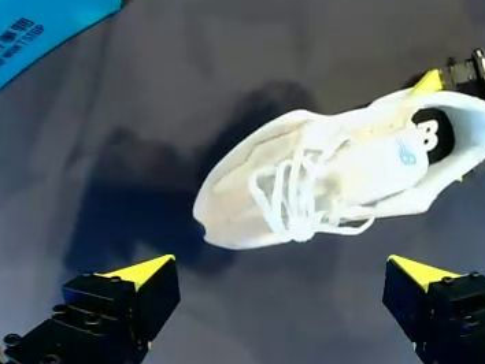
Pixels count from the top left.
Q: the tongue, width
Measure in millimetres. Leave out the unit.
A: 44
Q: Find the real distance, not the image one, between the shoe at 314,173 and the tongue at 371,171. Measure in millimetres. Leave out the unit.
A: 44
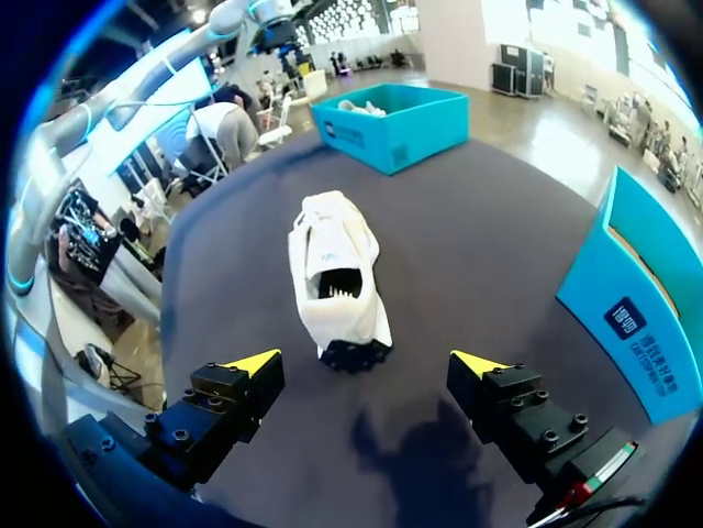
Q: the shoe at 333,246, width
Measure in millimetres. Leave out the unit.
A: 85
